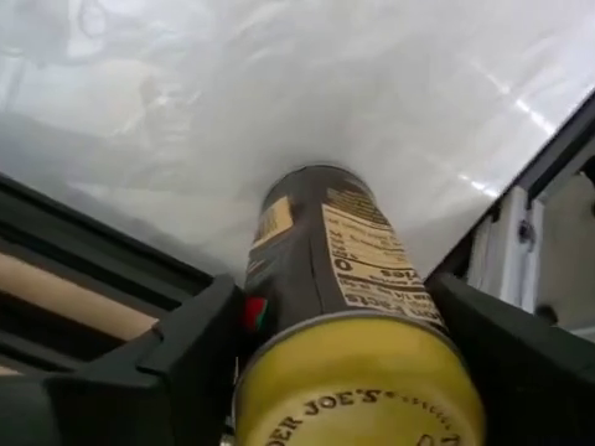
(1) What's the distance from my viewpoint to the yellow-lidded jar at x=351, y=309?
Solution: 0.071m
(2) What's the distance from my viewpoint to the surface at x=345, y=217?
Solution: 0.110m
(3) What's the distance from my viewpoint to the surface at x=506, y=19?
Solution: 0.130m
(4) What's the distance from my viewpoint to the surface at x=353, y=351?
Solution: 0.065m
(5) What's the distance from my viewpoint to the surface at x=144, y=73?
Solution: 0.130m
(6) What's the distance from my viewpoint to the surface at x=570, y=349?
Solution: 0.064m
